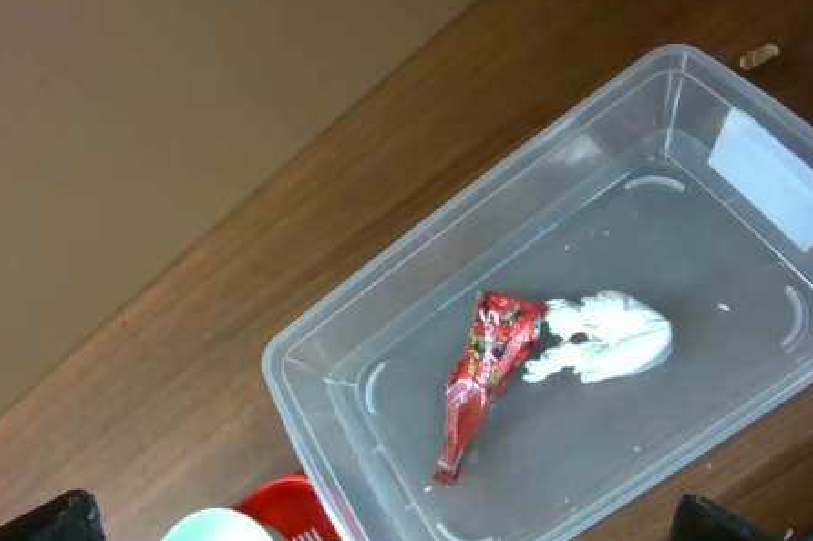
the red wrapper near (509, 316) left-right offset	0.082 meters right
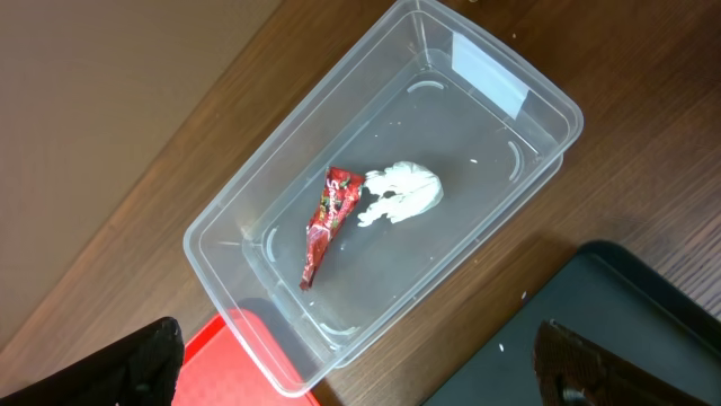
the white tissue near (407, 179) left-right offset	0.047 meters right
